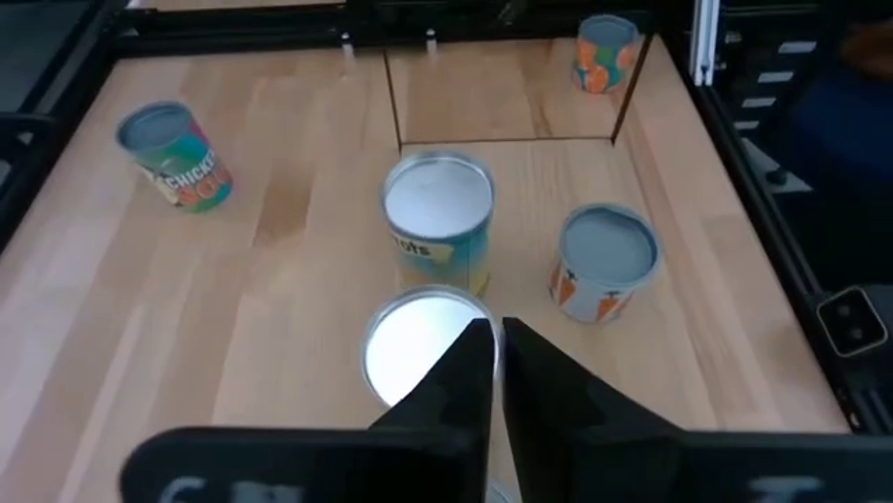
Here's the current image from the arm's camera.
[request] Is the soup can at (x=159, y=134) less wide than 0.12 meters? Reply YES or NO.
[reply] YES.
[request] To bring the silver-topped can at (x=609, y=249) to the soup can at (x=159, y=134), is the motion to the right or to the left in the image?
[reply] Left.
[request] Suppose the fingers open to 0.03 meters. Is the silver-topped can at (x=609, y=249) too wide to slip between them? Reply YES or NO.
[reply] YES.
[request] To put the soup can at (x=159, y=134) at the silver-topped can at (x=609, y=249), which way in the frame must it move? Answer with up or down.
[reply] Down.
